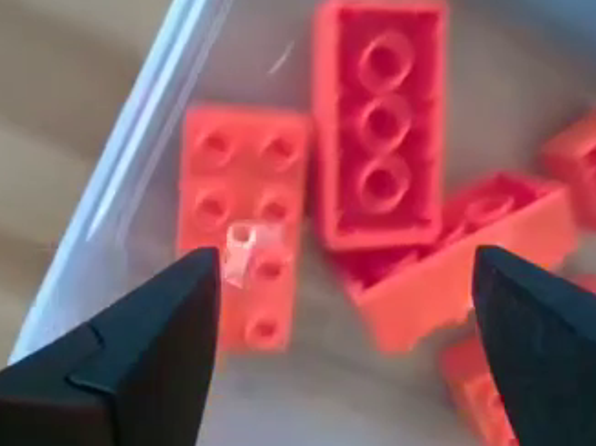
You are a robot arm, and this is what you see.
Where does the red-orange blocks @ (381, 139) sit relative to the end effector, in its frame, along all three axes? Answer in a sentence.
Answer: In the tool frame, the red-orange blocks @ (381, 139) is offset from the fingertips by 1.1 centimeters to the right, 1.1 centimeters up and 4.5 centimeters forward.
